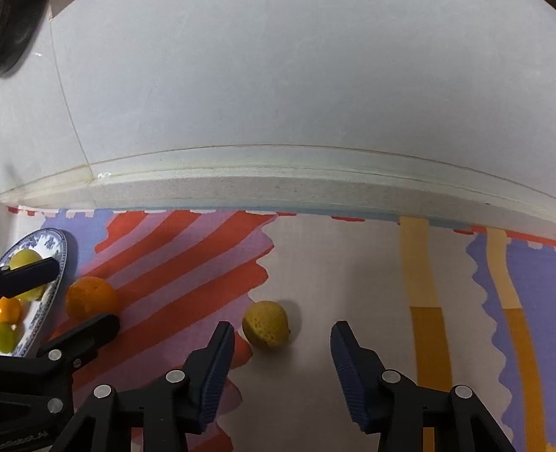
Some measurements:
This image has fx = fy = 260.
Of the two, pixel (193,238) and pixel (271,115), the farther is pixel (193,238).
Looking through the camera, pixel (128,89) is about 167 millimeters away.
Between pixel (366,379) and pixel (496,207), the one that lies farther from the camera is pixel (496,207).
Along the camera's viewing axis, pixel (273,58) is 146 millimeters out.
The segment joining pixel (496,207) and pixel (456,149) has a length of 64 millimeters.
The range from the camera to pixel (456,149) is 158 millimeters.
Taking depth into account, pixel (128,89) and pixel (273,58) are 122 millimeters apart.
